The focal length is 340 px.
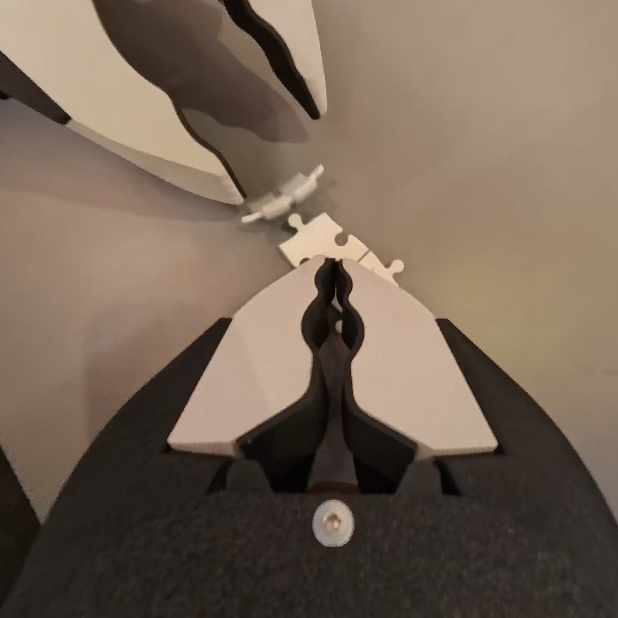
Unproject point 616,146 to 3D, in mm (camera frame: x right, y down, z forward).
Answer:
(144, -76, 142)

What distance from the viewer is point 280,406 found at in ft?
0.24

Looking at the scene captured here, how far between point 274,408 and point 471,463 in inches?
1.52

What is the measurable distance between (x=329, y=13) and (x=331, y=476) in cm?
20.9

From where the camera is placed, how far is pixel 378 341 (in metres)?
0.09

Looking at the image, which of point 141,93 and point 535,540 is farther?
point 141,93

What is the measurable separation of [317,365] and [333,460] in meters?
0.08

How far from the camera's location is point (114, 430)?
0.230 feet

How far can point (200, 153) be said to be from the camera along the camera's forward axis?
0.11 meters

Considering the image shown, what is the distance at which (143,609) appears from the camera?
1.78 inches

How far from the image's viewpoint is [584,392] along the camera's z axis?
0.14m

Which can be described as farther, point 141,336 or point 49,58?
point 141,336

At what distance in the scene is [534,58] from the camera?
146 millimetres

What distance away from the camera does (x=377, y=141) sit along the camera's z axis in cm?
14.9

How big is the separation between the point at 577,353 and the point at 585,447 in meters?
0.04

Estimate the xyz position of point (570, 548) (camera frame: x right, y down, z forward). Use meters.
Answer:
(0.039, 0.036, 0.049)

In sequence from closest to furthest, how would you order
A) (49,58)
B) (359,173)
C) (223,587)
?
(223,587), (49,58), (359,173)

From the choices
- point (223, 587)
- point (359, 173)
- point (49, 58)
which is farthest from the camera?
point (359, 173)

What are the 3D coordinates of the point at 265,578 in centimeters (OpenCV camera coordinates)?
(-0.5, 3.5, 4.7)

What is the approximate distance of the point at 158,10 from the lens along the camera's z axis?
0.517ft

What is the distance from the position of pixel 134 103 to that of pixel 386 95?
109 millimetres

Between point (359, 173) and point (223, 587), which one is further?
point (359, 173)

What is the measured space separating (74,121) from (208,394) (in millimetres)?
80
